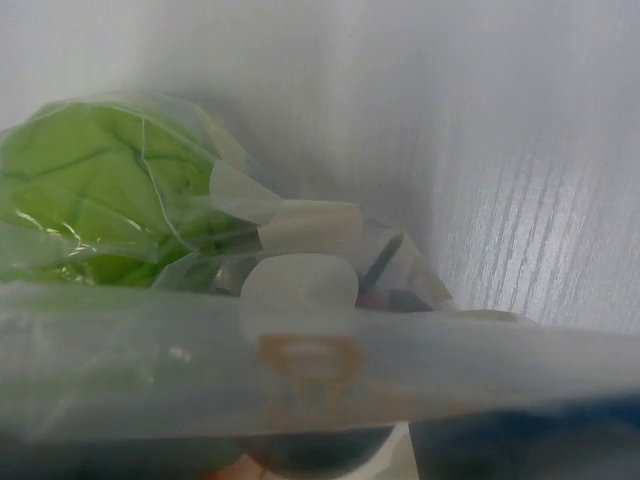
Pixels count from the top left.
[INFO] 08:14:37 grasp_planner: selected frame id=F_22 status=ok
Prompt: Could you check which is nearer to the camera, the point at <91, 191> or the point at <576, 212>?
Response: Closer: the point at <91, 191>

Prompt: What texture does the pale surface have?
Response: Fine, streaky wood-like grain lines.

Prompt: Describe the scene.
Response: A bright green, rounded item sits in clear plastic on a pale, grained surface. A translucent plastic layer stretches across the lower part of the view, with blurry dark, orange and blue areas around it.

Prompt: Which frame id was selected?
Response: The selected frame id was F_22.

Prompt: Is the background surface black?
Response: No, it's whitish grey.

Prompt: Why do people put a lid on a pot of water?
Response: A lid traps heat so the water boils faster.

